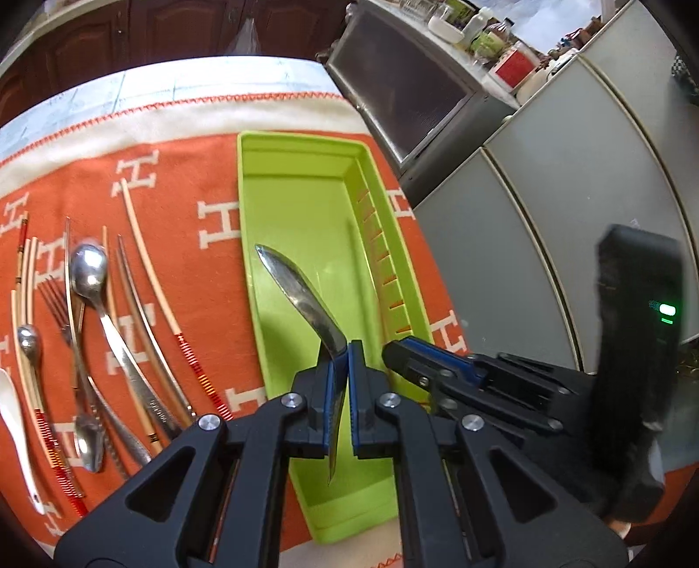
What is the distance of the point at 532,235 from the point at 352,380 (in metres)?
0.53

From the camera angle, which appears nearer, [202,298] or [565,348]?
[202,298]

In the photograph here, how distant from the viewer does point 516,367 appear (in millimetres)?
133

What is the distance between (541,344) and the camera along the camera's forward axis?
1.497ft

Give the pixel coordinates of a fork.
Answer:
[57, 302]

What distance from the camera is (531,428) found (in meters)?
0.07

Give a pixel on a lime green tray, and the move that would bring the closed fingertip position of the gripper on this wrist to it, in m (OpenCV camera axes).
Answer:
(306, 210), offset (-0.031, -0.092, 0.103)

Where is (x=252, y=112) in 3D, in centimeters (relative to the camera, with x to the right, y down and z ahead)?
(-10.2, -18.7, 25.6)

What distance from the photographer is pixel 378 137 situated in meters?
0.69

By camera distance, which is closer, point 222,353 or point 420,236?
point 222,353

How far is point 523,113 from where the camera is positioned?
0.38m

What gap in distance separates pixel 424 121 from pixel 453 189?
190 mm

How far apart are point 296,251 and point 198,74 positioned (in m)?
0.31

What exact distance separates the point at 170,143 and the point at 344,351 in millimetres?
252

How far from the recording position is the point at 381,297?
0.22 metres

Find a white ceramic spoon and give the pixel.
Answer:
(13, 411)

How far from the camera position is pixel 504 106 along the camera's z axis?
1.434 feet

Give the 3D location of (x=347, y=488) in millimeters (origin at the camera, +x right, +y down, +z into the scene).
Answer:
(4, 164, 160)

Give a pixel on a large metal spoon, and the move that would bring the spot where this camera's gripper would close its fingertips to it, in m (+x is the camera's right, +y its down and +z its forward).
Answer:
(302,297), offset (-0.015, -0.026, -0.027)

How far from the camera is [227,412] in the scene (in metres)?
0.15

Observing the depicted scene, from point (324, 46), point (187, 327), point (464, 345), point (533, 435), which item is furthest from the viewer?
point (324, 46)
